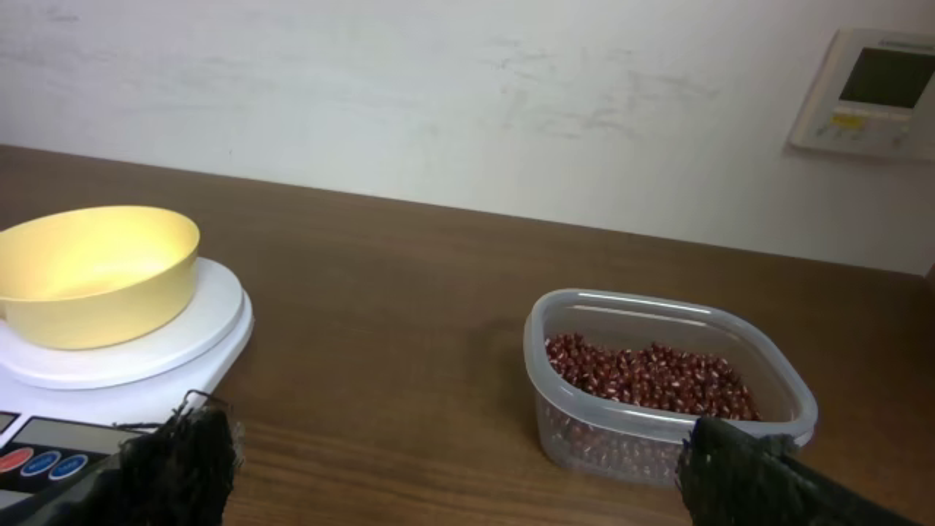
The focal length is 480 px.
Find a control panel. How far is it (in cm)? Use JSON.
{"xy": [877, 95], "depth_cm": 49.9}
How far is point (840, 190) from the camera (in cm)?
56.2
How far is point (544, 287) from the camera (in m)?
0.480
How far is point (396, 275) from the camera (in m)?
0.467
